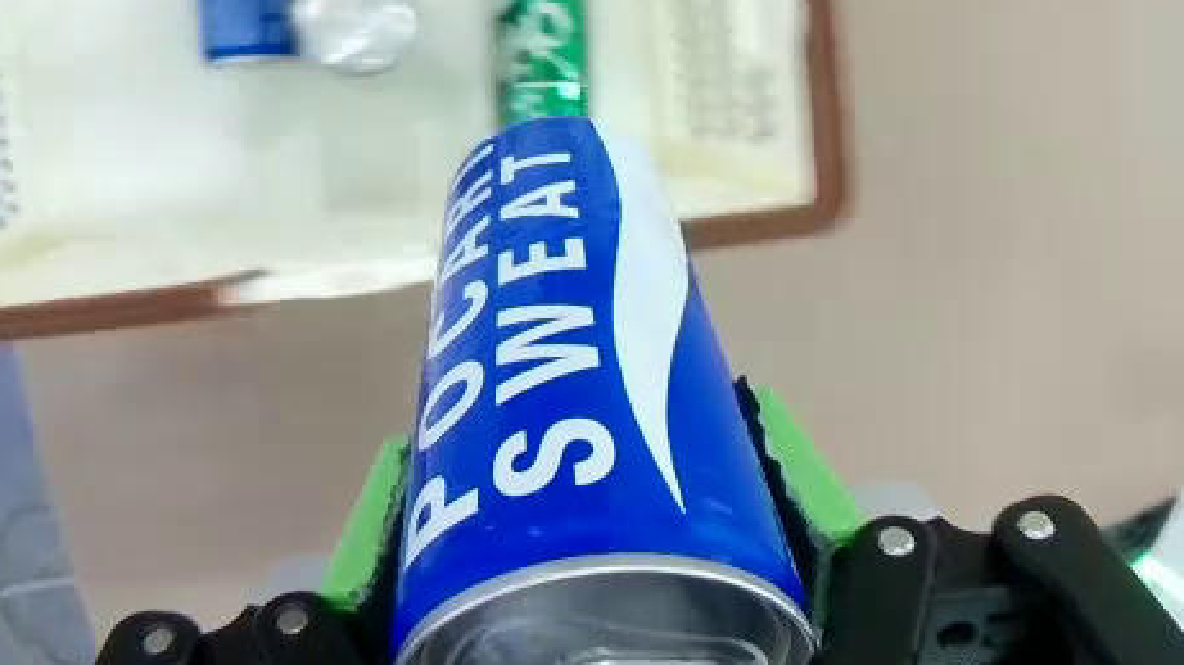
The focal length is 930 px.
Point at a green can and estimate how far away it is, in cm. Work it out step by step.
Pixel: (540, 24)
Endpoints: (495, 25), (587, 24)
Span in the image = √((587 - 495)² + (25 - 24)²) = 92 px
Actual span ≈ 4.9 cm
Depth = focal length × actual span / span in the image = 930 × 4.9 / 92 = 49.5 cm
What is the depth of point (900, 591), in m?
0.092
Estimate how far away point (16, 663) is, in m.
1.356
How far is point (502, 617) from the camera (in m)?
0.096
